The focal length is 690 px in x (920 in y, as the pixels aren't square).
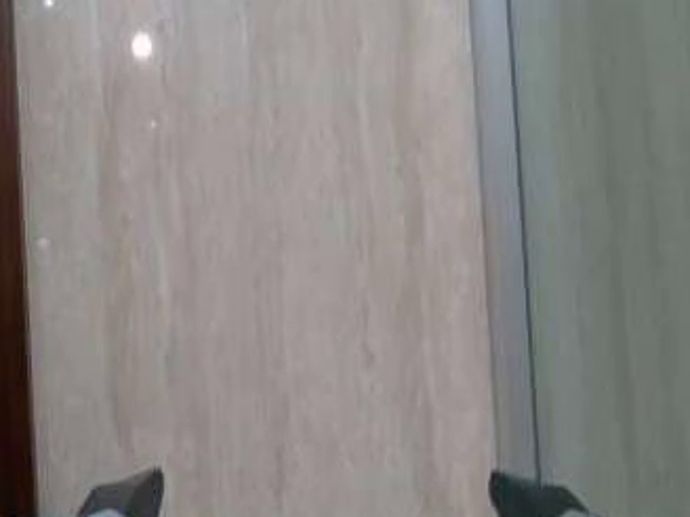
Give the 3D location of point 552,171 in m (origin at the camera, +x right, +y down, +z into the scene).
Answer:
(0.202, -0.064, 0.688)

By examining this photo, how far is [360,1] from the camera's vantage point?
29.53 inches

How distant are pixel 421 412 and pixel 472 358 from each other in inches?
2.83

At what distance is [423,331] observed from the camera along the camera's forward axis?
749mm

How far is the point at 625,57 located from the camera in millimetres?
595

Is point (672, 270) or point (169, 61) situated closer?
point (672, 270)

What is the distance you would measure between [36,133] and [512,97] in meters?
0.492

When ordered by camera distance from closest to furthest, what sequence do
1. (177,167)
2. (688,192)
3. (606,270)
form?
(688,192)
(606,270)
(177,167)

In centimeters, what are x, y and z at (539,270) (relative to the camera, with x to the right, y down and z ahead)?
(19.5, 0.9, 70.6)

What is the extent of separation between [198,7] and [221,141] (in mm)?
109

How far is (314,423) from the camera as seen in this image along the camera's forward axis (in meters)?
0.720

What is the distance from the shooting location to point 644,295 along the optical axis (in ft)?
1.890

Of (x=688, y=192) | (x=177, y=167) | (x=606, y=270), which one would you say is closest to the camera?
(x=688, y=192)

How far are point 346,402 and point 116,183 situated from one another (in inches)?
11.56

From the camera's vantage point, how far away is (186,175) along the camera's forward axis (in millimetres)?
702

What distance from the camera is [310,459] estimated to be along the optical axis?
71.8 cm

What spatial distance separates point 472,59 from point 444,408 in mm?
290

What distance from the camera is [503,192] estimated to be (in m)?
0.738

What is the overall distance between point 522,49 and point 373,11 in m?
0.160

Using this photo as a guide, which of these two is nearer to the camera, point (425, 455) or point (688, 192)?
point (688, 192)

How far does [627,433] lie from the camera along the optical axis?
0.596m

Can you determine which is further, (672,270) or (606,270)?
(606,270)

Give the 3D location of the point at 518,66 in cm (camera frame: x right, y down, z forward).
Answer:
(18.2, -15.2, 73.6)
